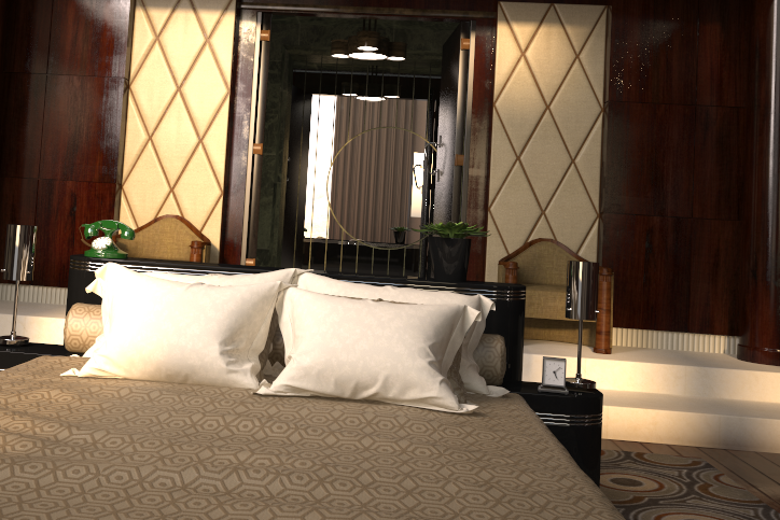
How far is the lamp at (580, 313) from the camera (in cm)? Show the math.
Opposite edges: (584, 260), (577, 383)
Actual size ≈ 38.7 cm
Size in pixels = sqrt((584 - 577)^2 + (383 - 260)^2) = 123 px
Focal length ≈ 960 px
Distance from the camera = focal length * actual size / size in pixels = 960 * 38.7 / 123 = 302.0 cm
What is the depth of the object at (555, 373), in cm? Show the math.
Opposite edges: (553, 356), (553, 393)
Actual size ≈ 11.1 cm
Size in pixels = 393 - 356 = 37 px
Distance from the camera = focal length * actual size / size in pixels = 960 * 11.1 / 37 = 288.0 cm
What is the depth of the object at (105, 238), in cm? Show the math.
Opposite edges: (80, 234), (135, 234)
Actual size ≈ 19.3 cm
Size in pixels = 135 - 80 = 55 px
Distance from the camera = focal length * actual size / size in pixels = 960 * 19.3 / 55 = 336.9 cm
